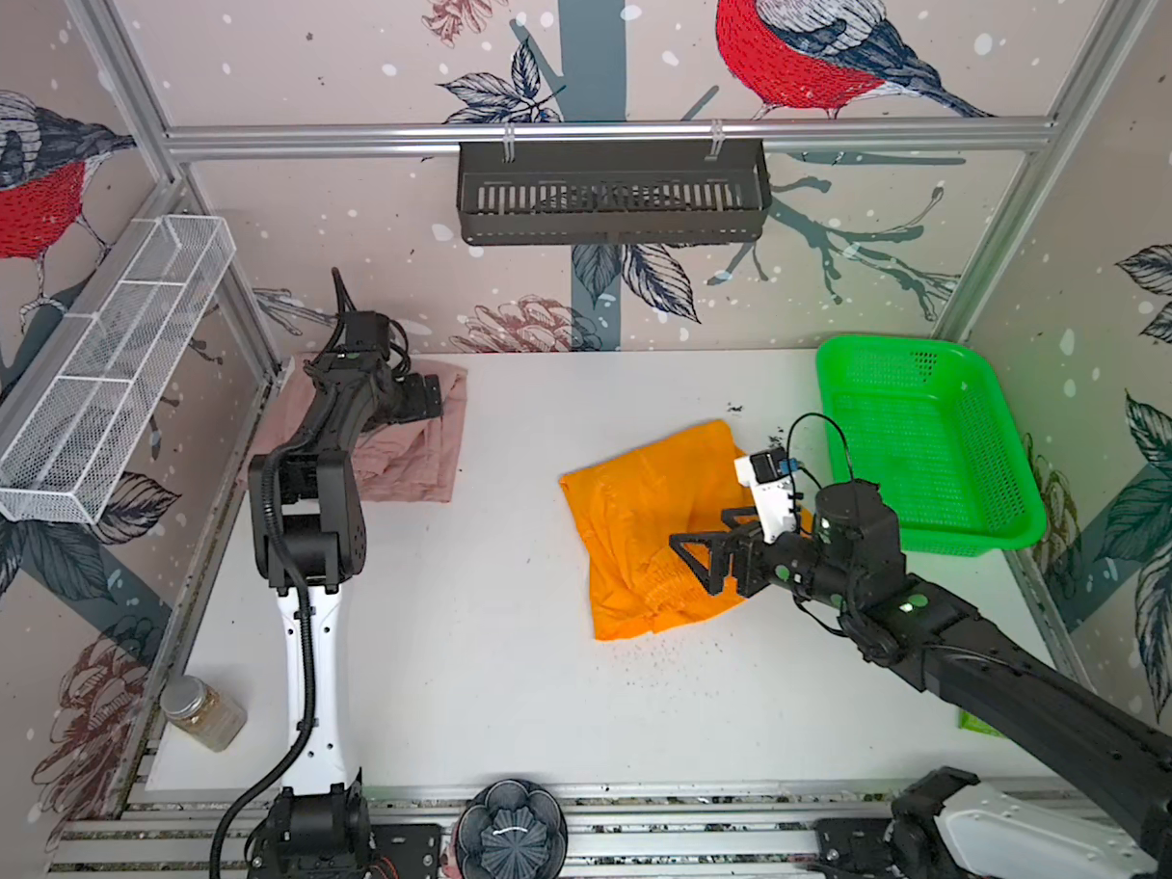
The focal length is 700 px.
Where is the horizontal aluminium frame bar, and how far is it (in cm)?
(186, 138), 92.9 cm
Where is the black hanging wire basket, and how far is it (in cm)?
(531, 198), 107.6 cm
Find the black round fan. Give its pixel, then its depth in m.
(512, 835), 0.752 m
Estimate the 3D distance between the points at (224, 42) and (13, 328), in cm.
42.2
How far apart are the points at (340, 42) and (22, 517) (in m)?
0.651
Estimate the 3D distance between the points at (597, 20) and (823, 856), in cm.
99.1
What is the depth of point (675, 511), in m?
0.974
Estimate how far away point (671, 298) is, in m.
1.195
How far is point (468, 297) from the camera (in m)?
1.175
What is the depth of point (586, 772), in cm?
80.4
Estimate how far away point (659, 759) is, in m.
0.821
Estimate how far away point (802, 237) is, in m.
1.096
